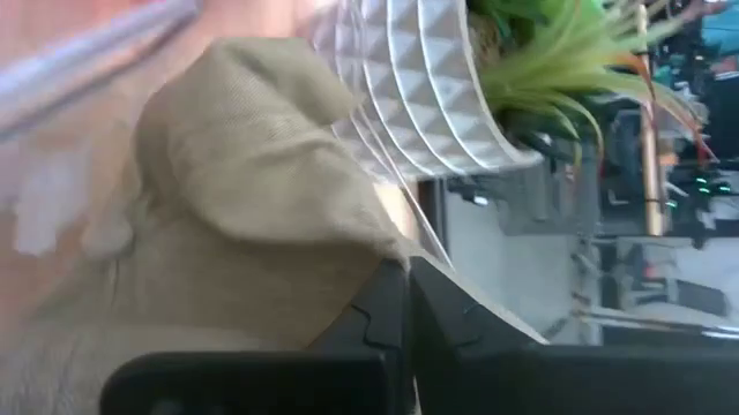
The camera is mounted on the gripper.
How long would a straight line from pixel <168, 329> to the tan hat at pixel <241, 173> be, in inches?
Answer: Roughly 2.5 inches
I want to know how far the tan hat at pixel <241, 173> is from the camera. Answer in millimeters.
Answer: Roughly 120 millimeters
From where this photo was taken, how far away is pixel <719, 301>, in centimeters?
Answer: Roughly 226.2 centimeters
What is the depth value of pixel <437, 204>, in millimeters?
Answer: Roughly 355 millimeters
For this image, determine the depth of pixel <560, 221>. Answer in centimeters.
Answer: Roughly 222.2 centimeters
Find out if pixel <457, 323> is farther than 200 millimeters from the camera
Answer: No
